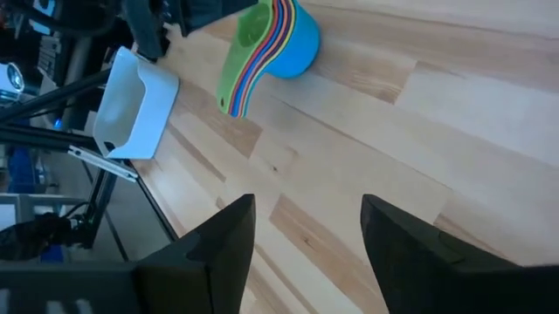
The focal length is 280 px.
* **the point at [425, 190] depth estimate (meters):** 0.23
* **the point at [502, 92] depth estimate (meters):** 0.21
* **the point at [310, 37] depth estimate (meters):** 0.30
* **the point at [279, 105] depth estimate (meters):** 0.36
